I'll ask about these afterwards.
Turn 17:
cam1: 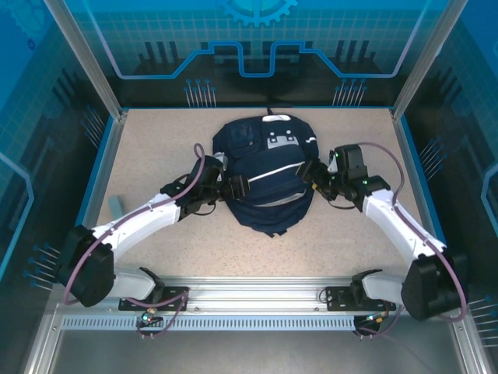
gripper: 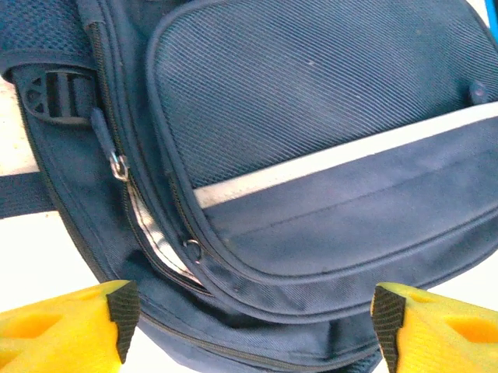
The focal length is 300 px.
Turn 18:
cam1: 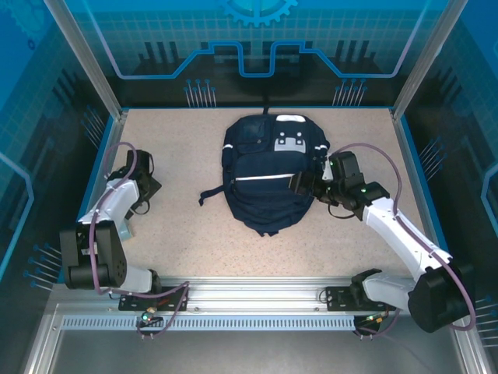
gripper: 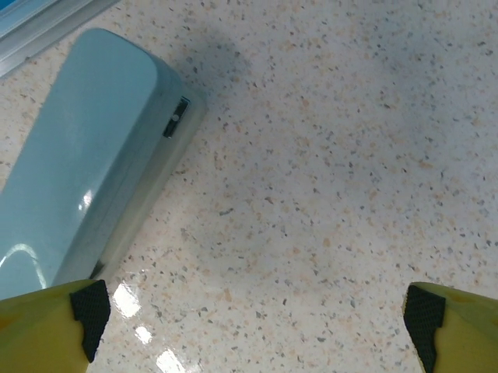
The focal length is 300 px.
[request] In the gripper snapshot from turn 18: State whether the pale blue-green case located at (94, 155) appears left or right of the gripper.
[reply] left
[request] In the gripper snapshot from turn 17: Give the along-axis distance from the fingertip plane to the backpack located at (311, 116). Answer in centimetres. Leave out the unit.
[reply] 10.1
